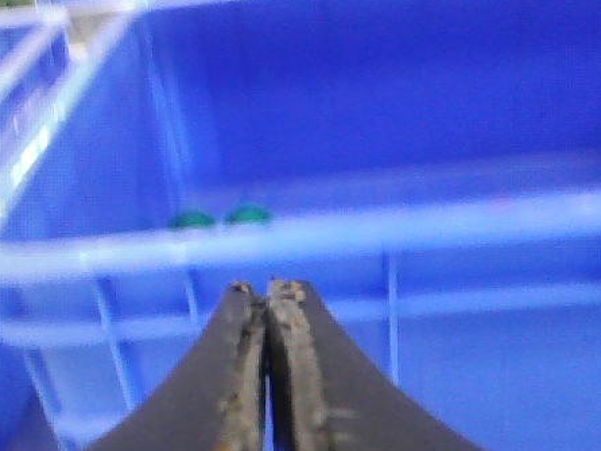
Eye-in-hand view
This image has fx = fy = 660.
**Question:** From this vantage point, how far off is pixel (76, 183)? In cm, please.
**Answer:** About 30.2 cm from the camera.

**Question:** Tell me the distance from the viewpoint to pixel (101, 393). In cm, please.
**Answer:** Close to 24.0 cm.

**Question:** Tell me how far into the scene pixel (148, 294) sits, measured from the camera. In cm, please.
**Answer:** The depth is 21.5 cm.

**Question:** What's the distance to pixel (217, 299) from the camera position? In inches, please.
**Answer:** It's roughly 8.4 in from the lens.

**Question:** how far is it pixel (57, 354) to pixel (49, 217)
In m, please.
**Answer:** That's roughly 0.065 m.

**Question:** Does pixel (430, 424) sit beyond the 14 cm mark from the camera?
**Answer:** no

